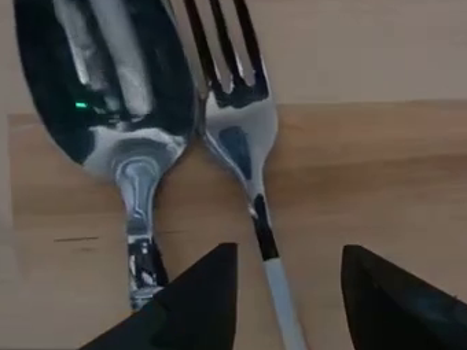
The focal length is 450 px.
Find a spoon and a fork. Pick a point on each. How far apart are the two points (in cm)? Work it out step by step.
Spoon: at (106, 69), depth ≈ 10.0 cm
Fork: at (241, 129), depth ≈ 10.7 cm
Difference in the image plane ≈ 3.3 cm
Depth difference = 10.7 - 10.0 = 0.7 cm
Total distance = √(difference in the image plane² + depth difference²) = √(3.3² + 0.7²) = 3.4 cm
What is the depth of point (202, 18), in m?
0.106
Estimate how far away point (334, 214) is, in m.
0.112
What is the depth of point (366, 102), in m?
0.109
